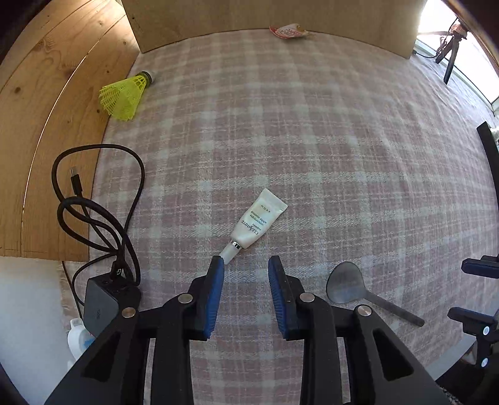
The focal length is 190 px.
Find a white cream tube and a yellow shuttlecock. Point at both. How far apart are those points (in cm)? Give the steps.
White cream tube: at (260, 223), depth ≈ 14.5 cm
Yellow shuttlecock: at (124, 94), depth ≈ 15.5 cm
Offset in the image plane ≈ 20.3 cm
Depth offset = 15.5 − 14.5 = 1.0 cm
Distance = √(offset in the image plane² + depth offset²) = √(20.3² + 1.0²) = 20.3 cm
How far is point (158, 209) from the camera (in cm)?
15.8
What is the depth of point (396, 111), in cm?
16.1
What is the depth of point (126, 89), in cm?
15.4
